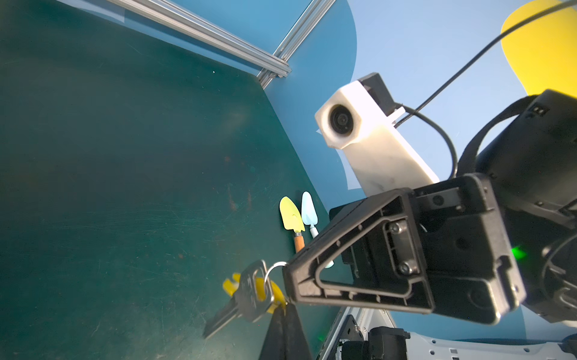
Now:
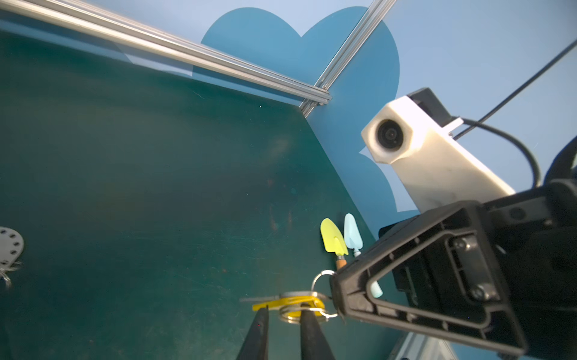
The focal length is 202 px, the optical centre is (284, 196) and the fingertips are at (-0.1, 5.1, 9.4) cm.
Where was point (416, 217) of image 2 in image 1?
[361, 202]
